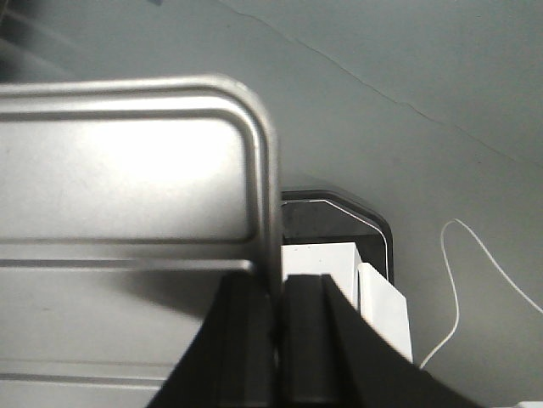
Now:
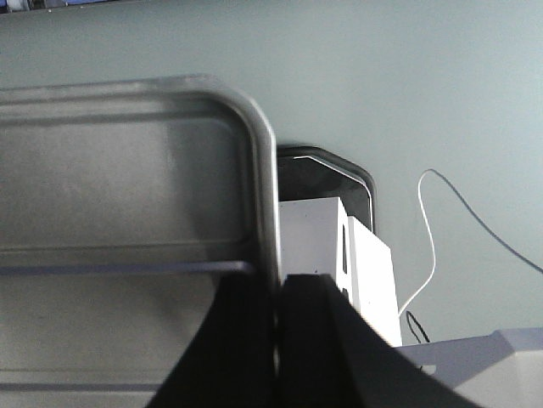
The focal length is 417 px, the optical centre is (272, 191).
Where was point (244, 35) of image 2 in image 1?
[271, 82]
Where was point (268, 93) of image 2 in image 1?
[292, 137]
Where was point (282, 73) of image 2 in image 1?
[307, 119]
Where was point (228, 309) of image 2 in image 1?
on the gripper
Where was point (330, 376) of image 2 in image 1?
on the gripper
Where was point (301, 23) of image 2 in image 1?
[327, 72]
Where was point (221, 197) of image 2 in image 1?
moved
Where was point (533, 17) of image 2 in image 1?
out of view
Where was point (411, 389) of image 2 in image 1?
on the gripper
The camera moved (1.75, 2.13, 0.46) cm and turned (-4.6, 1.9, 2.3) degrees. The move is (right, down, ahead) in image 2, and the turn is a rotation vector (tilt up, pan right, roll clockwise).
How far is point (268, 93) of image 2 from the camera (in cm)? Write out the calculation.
Match in image 1: (292, 137)
Lens distortion: small
With the camera's turn undone = (292, 137) rotated by (4.6, -1.9, -2.3) degrees = (275, 102)
Disparity in y = 102 - 93 = 9 px, too small to triangulate
Estimated depth: about 96.7 cm
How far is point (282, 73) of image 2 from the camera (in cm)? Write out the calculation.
Match in image 1: (307, 119)
Lens distortion: small
With the camera's turn undone = (307, 119) rotated by (4.6, -1.9, -2.3) degrees = (290, 83)
Disparity in y = 83 - 73 = 10 px
Pixels from centre = 83 - 191 = -108 px
Depth = (focal length * move down - pixels from centre * move ahead) / disparity = (417 * 2.13 - (-108) * 0.46) / 10 = (888.21 - (-49.68)) / 10 = 937.89 / 10 = 93.8 cm
